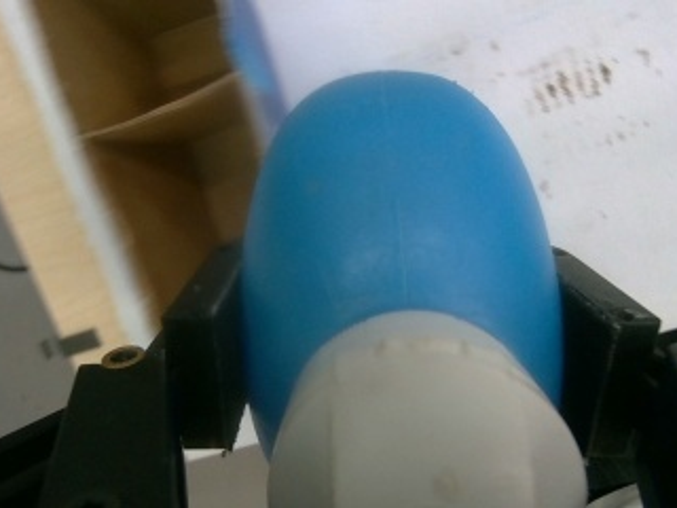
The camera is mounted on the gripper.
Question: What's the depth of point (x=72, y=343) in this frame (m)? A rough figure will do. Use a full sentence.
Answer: Point (x=72, y=343) sits 0.47 m from the camera.

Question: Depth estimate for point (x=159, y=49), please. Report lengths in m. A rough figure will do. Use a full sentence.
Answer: In this image, the depth of point (x=159, y=49) is roughly 0.39 m.

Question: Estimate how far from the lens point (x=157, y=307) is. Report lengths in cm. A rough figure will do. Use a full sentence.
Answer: The camera sees point (x=157, y=307) at a depth of 28 cm.

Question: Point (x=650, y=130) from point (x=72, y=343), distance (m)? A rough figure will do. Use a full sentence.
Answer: Measured point to point, point (x=650, y=130) and point (x=72, y=343) are 0.58 m apart.

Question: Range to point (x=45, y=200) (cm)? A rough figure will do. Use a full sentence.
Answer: The distance between the lens and point (x=45, y=200) is 44 cm.

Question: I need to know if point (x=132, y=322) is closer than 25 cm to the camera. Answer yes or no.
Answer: No

